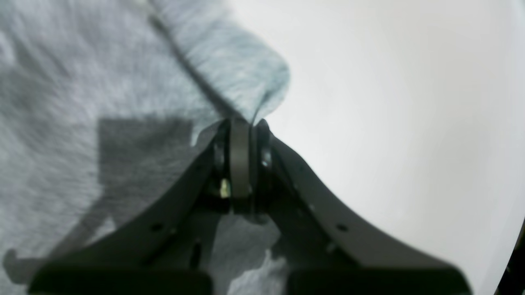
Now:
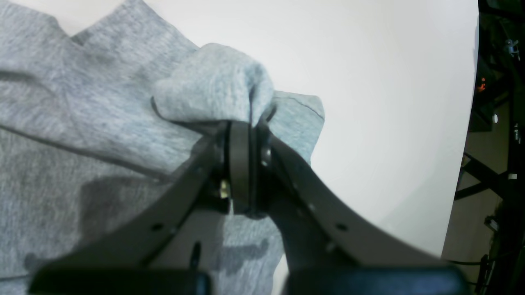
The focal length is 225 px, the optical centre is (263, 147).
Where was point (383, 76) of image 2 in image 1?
[423, 214]
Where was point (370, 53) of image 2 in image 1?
[410, 188]
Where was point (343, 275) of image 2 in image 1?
on the gripper
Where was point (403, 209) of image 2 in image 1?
out of view
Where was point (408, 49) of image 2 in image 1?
[463, 172]
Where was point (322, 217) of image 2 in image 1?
on the gripper
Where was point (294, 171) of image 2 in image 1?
on the gripper
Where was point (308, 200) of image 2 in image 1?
on the gripper
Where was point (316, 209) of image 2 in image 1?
on the gripper
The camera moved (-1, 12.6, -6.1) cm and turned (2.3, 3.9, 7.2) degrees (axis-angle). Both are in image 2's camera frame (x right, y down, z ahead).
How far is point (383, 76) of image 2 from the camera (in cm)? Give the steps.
Same point in image 1: (423, 214)
Lens distortion: small
Corrected for the turn = (423, 214) rotated by (-2.3, -3.9, -7.2) degrees = (410, 202)
Parallax in y = 202 - 76 = 126 px
Pixels from centre = 202 - 147 = 55 px
Depth = (focal length × move down - pixels from centre × move ahead) / parallax = (225 × 12.6 - 55 × (-6.1)) / 126 = (2835 - (-335.5)) / 126 = 3170.5 / 126 = 25.2 cm
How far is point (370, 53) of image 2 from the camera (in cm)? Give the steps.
Same point in image 1: (410, 188)
Lens distortion: small
Corrected for the turn = (410, 188) rotated by (-2.3, -3.9, -7.2) degrees = (394, 178)
Parallax in y = 178 - 53 = 125 px
Pixels from centre = 178 - 147 = 31 px
Depth = (focal length × move down - pixels from centre × move ahead) / parallax = (225 × 12.6 - 31 × (-6.1)) / 125 = (2835 - (-189.1)) / 125 = 3024.1 / 125 = 24.2 cm
